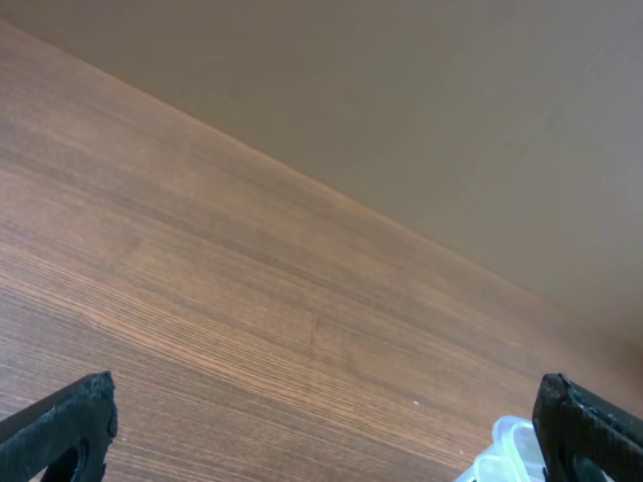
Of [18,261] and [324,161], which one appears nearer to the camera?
[18,261]

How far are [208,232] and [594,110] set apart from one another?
50.2 centimetres

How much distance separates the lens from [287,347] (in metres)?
0.35

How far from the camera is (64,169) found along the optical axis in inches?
14.99

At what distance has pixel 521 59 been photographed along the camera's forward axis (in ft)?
1.71

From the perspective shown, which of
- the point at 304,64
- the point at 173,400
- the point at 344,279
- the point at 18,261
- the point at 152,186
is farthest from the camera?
the point at 304,64

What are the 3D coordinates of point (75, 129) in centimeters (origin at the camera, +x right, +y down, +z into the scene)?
(-24.4, -11.1, 43.4)

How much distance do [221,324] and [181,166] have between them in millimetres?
218

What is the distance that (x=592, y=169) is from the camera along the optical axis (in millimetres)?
589

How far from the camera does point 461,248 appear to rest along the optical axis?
0.67 m

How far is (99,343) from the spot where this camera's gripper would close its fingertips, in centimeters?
22.7

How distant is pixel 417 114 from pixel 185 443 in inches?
18.48

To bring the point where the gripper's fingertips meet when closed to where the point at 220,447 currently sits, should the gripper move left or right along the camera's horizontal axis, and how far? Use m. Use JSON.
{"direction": "left", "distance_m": 0.061}

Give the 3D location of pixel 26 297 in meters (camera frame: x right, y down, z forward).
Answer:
(-0.183, 0.035, 0.271)

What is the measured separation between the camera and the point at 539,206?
0.63m

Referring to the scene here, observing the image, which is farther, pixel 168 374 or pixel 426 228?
pixel 426 228

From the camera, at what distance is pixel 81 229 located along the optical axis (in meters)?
0.34

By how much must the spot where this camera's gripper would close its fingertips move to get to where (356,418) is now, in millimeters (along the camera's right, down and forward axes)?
(26, 100, 231)

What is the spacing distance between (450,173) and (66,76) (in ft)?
1.62

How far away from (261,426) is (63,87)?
43.0 centimetres

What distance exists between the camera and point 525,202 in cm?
62.3

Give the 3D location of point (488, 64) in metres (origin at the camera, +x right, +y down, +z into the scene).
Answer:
(0.204, -0.216, 0.527)

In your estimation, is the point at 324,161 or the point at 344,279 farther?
the point at 324,161

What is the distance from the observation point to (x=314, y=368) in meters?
0.34

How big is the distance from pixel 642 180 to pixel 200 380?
63.5 centimetres

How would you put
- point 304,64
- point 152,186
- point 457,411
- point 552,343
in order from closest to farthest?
1. point 457,411
2. point 152,186
3. point 304,64
4. point 552,343

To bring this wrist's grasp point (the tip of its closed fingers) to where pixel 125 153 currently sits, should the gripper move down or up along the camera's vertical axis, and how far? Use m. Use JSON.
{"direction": "up", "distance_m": 0.123}
